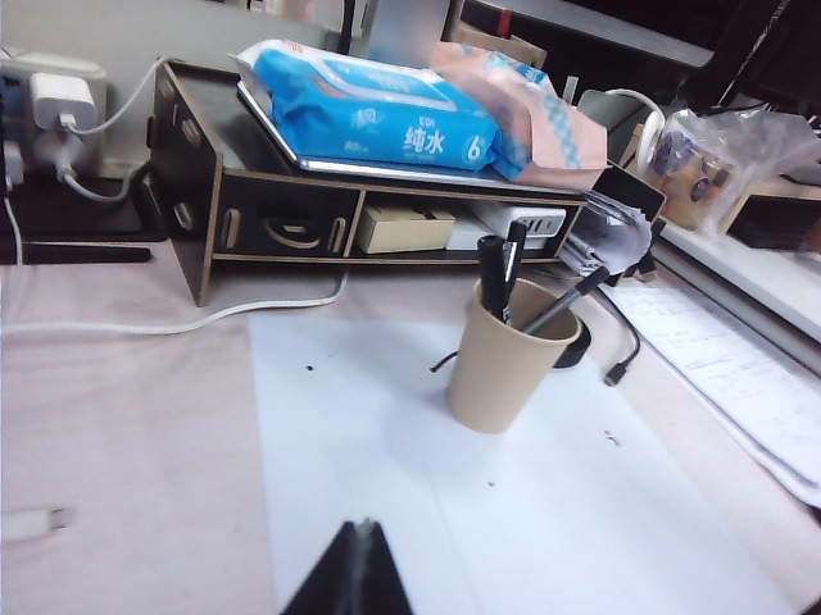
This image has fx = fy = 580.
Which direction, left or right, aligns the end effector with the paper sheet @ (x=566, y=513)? Confirmed: right.
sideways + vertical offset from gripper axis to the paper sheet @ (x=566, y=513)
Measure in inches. Go 3.9 inches right and 8.4 inches down.
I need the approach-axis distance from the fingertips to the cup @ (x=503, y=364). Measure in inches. About 9.7 inches.
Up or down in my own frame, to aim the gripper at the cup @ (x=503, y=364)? It's down in the gripper's frame.
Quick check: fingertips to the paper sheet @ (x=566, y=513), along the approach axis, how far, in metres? 0.198 metres ahead.
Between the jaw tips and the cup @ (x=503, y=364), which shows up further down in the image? The jaw tips are further down in the image.
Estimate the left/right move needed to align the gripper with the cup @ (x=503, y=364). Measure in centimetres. It comes to 6.0 centimetres right.
